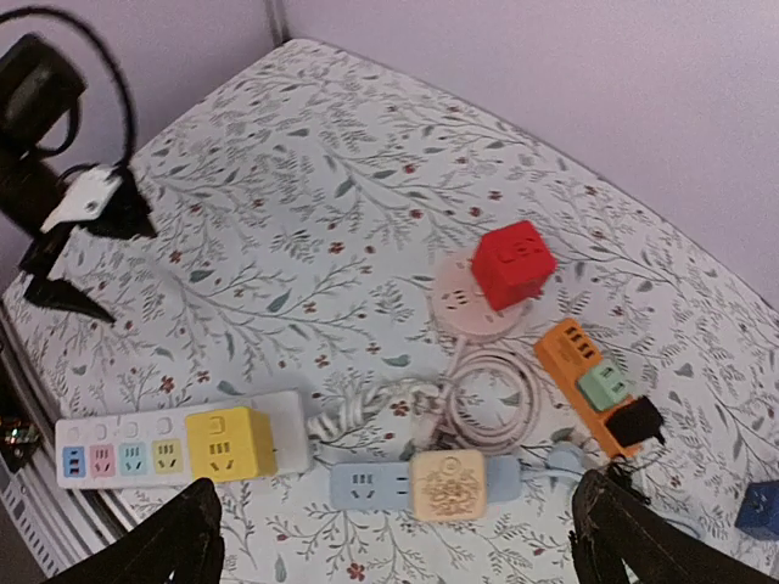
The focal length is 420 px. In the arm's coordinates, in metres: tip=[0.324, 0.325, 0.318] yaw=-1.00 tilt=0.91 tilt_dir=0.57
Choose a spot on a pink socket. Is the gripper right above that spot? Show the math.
Pink socket: pixel (464, 313)
Spot straight below the gripper: (395, 493)
Offset right in the picture ≈ 0.071 m
Offset up in the picture ≈ 0.172 m
Picture right, in the arm's axes = (cos(yaw), sin(yaw)) = (cos(-1.00), sin(-1.00)) = (0.540, -0.841)
Picture up, in the arm's axes = (-sin(yaw), cos(yaw)) = (0.841, 0.540)
Move = offset right × picture right + offset up × picture up = 0.071 × (0.540, -0.841) + 0.172 × (0.841, 0.540) = (0.183, 0.033) m
Goal = tip + move = (0.324, 0.325) + (0.183, 0.033) = (0.507, 0.358) m
Length of the move = √(0.183² + 0.033²) = 0.186 m
Lined up (within 0.02 m)? 0.186 ≥ 0.02, so no
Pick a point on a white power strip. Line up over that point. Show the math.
White power strip: pixel (104, 453)
Spot straight below the gripper: (395, 493)
Offset right in the picture ≈ -0.303 m
Offset up in the picture ≈ 0.014 m
Picture right, in the arm's axes = (cos(yaw), sin(yaw)) = (cos(-1.00), sin(-1.00)) = (0.540, -0.841)
Picture up, in the arm's axes = (-sin(yaw), cos(yaw)) = (0.841, 0.540)
Move = offset right × picture right + offset up × picture up = -0.303 × (0.540, -0.841) + 0.014 × (0.841, 0.540) = (-0.152, 0.262) m
Goal = tip + move = (0.324, 0.325) + (-0.152, 0.262) = (0.172, 0.587) m
Length of the move = √((-0.152)² + 0.262²) = 0.303 m
Lined up before the move (within 0.02 m)? 0.303 ≥ 0.02, so no
